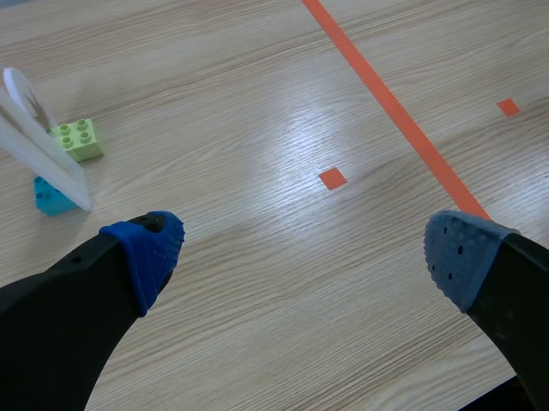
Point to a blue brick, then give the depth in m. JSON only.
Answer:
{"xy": [54, 195], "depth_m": 0.289}

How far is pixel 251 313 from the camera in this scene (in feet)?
0.89

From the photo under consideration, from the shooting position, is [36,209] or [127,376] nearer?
[127,376]

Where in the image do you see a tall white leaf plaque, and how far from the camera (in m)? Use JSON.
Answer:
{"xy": [39, 150], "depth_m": 0.249}

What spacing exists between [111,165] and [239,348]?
211 mm

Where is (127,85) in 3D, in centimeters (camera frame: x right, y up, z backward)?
(-16.4, 14.0, -36.6)

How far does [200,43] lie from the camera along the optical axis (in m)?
0.39

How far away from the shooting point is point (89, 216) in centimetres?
30.5

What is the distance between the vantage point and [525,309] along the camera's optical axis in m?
0.07

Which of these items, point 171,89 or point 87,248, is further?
point 171,89

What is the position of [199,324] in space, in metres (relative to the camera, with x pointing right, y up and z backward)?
(-0.062, -0.090, -0.267)

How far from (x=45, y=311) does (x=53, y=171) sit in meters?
0.25

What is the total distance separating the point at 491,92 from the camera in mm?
367

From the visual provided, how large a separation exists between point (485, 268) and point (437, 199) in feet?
0.83

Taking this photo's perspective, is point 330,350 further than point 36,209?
No

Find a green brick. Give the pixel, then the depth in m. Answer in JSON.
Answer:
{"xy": [80, 139], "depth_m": 0.313}

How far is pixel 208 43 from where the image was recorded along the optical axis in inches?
15.44

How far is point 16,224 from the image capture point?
30.1cm

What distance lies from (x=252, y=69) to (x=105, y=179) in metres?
0.20

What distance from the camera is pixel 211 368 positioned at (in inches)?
10.04
